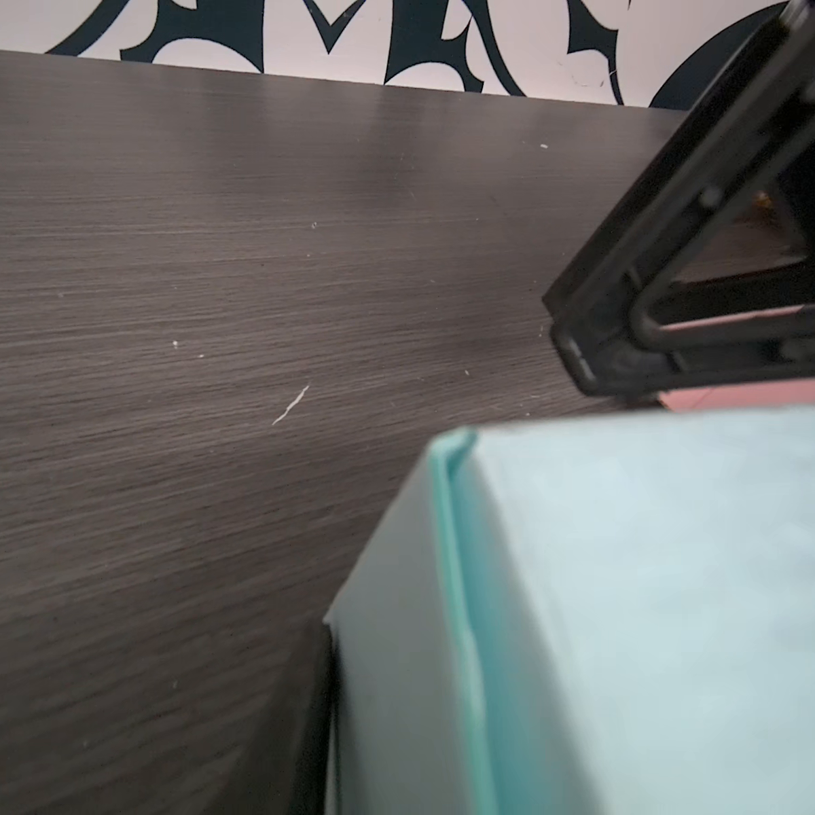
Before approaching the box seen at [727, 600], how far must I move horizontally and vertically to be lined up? Just 1.4 in to the right and 2.0 in up.
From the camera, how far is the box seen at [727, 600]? Roughly 1.8 in.
